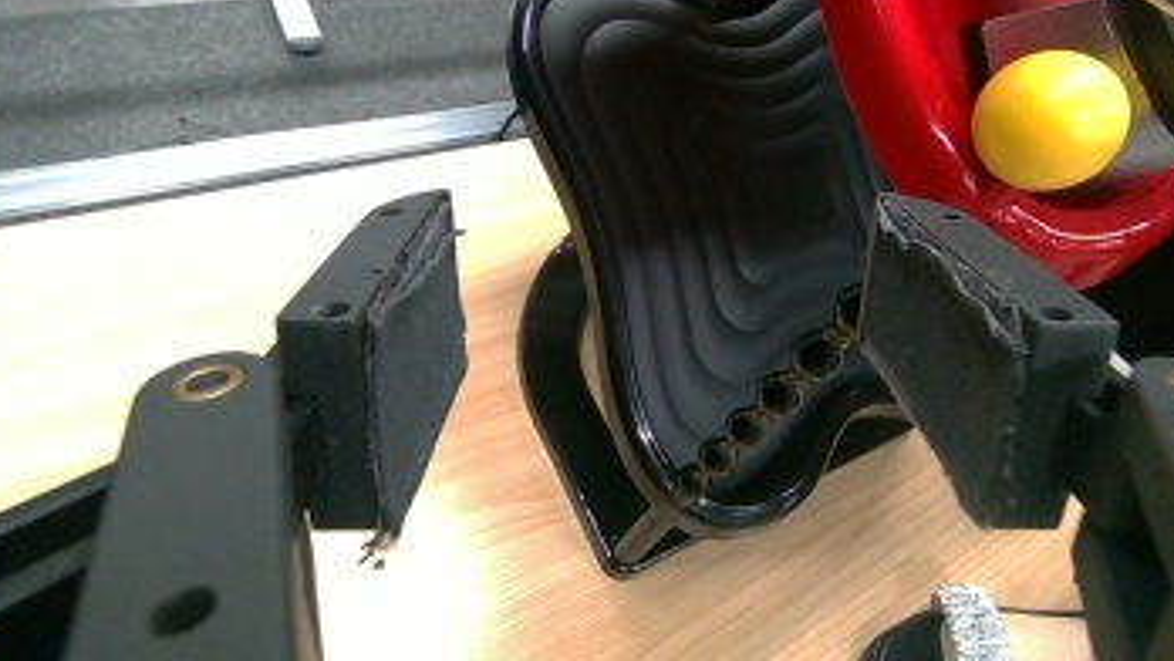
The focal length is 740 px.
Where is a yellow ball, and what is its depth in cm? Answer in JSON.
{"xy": [1050, 102], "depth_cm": 15.6}
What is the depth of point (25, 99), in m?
1.226
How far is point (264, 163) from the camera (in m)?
1.288
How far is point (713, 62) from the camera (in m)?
0.410
